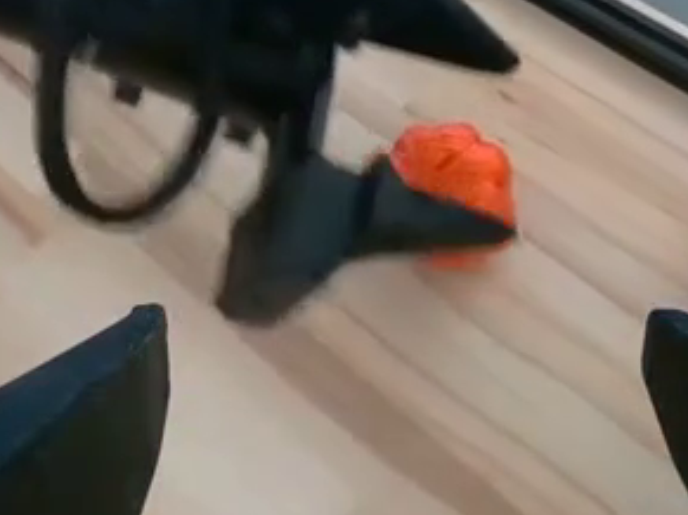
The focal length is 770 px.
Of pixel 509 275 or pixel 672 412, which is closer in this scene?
pixel 672 412

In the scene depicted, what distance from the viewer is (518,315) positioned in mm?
416

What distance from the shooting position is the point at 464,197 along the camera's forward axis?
0.381 meters

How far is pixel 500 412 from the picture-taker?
0.400 m

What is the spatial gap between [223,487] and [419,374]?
117 mm

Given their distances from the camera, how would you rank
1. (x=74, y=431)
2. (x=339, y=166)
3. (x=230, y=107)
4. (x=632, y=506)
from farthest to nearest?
(x=632, y=506)
(x=230, y=107)
(x=339, y=166)
(x=74, y=431)

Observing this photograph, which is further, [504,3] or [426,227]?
[504,3]

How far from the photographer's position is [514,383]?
1.326ft

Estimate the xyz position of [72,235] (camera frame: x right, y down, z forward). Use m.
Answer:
(-0.164, -0.014, 0.464)

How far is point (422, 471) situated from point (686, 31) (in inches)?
11.84

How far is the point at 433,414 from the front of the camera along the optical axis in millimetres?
403

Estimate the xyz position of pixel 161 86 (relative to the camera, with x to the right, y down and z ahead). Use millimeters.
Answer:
(-59, -55, 244)

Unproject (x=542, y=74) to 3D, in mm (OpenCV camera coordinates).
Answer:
(122, -112, 462)

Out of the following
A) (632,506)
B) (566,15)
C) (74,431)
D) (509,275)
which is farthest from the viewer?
(566,15)

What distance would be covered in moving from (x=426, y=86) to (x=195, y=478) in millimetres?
263

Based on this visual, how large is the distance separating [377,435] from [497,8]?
27.7 centimetres

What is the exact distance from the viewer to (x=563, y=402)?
398 mm

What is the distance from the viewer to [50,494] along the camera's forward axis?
0.073 metres

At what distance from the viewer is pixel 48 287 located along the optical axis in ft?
1.490

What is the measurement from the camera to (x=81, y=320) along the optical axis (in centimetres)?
44.4

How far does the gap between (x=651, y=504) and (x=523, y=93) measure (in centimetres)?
23.7

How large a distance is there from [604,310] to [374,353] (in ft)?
0.409
